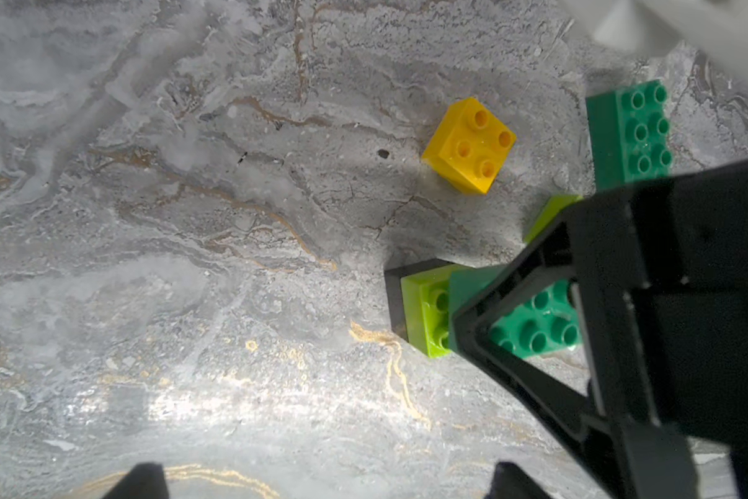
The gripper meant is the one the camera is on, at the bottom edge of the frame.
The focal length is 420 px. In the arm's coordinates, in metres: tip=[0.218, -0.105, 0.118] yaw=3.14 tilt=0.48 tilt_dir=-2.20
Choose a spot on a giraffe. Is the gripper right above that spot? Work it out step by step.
Giraffe: pixel (431, 319)
Going straight down, the gripper lands at: (263, 348)
Offset right in the picture ≈ 0.068 m
Offset up in the picture ≈ 0.016 m
Picture right, in the arm's axes = (cos(yaw), sin(yaw)) = (cos(3.14), sin(3.14)) = (-1.000, 0.002)
Picture up, in the arm's axes = (-sin(yaw), cos(yaw)) = (-0.002, -1.000)
Move = offset right × picture right + offset up × picture up = 0.068 × (-1.000, 0.002) + 0.016 × (-0.002, -1.000) = (-0.068, -0.016) m
Target = tip + move = (0.218, -0.105) + (-0.068, -0.016) = (0.150, -0.121) m
Length of the move = √((-0.068)² + (-0.016)²) = 0.070 m
Lined up (within 0.02 m)? 0.070 ≥ 0.02, so no
